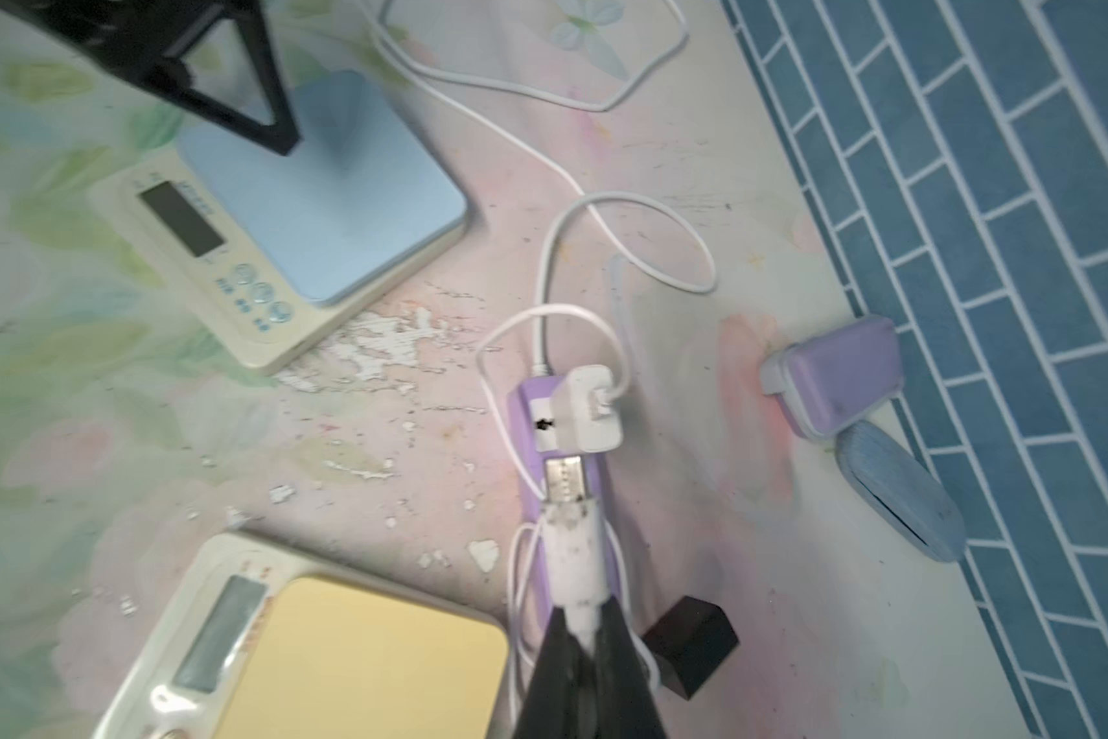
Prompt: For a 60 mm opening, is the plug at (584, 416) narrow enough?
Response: Yes.

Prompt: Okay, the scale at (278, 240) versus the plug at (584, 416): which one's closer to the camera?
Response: the plug

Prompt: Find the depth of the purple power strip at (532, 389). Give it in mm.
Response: Close to 305 mm.

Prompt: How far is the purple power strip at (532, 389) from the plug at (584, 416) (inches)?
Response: Around 4.2 in, point to point.

